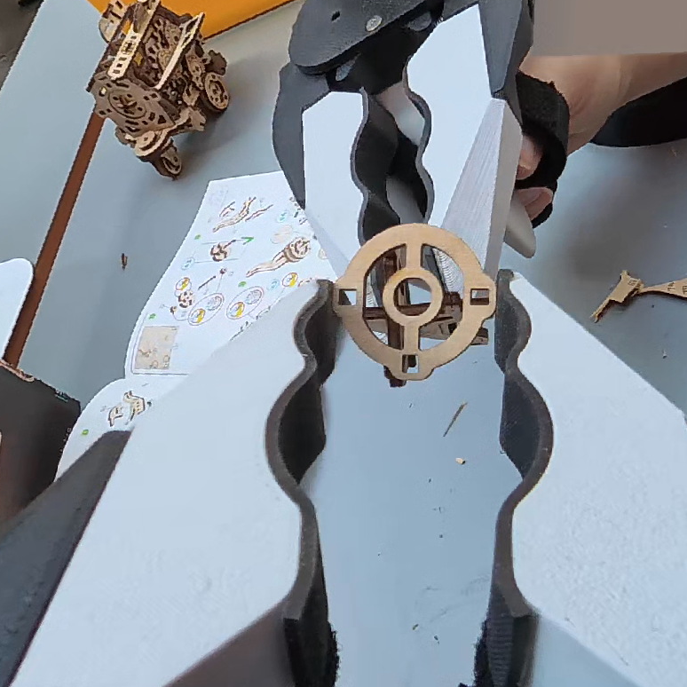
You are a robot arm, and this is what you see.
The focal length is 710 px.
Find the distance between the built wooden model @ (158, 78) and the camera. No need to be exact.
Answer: 19 in
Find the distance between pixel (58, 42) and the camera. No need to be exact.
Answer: 30 in
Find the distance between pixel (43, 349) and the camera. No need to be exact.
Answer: 20 in
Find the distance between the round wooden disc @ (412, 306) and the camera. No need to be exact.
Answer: 6 in
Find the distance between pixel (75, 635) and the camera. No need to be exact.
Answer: 3 in
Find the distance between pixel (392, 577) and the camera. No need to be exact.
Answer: 12 in
